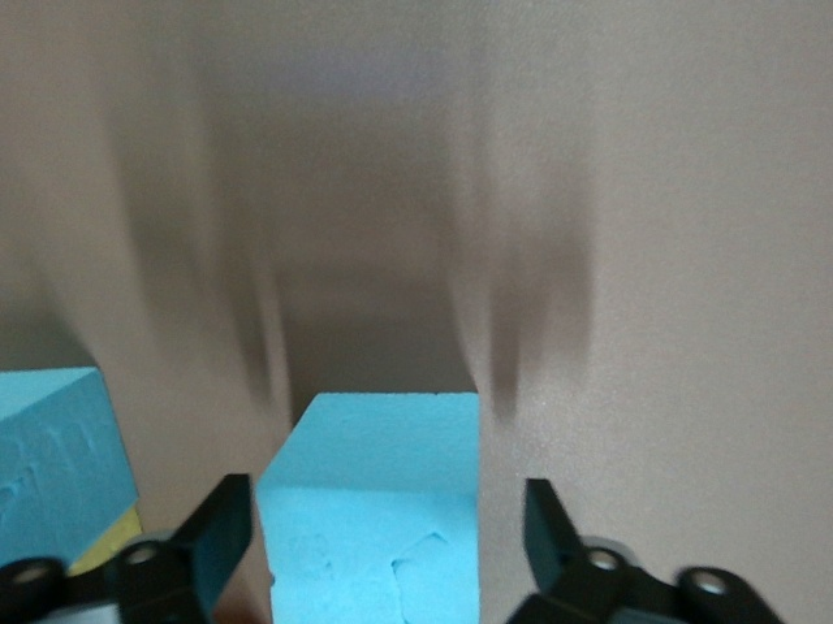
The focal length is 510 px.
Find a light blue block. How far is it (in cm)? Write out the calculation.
Position in the image: (68, 486)
Edges: (68, 369), (68, 563)
Apparent span = 563 - 369 = 194 px
Real span ≈ 6.7 cm
Distance from the camera = focal length * real span / apparent span = 510 * 6.7 / 194 = 17.6 cm
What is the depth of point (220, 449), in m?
0.194
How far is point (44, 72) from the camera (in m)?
0.159
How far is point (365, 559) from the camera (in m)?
0.124
